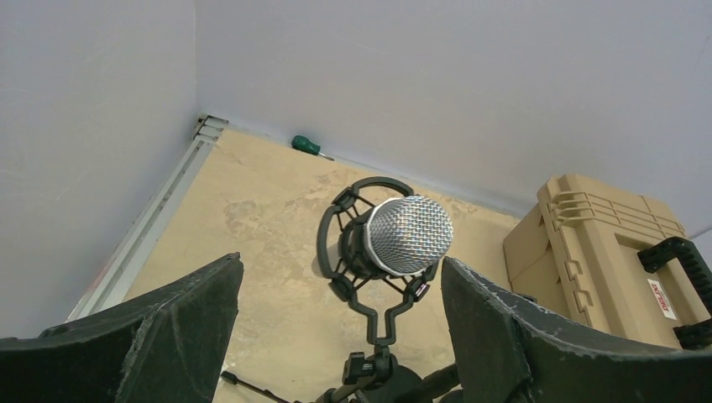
depth from camera for the point at (332, 337)
No need to be exact. 53 centimetres
Give me the range from the camera to the point at (445, 21). No need to be exact. 57 centimetres
In this image, is the point at (191, 235) over 40 centimetres away from the camera? yes
Would you say the point at (478, 295) lies more than 20 centimetres from where the camera is? no
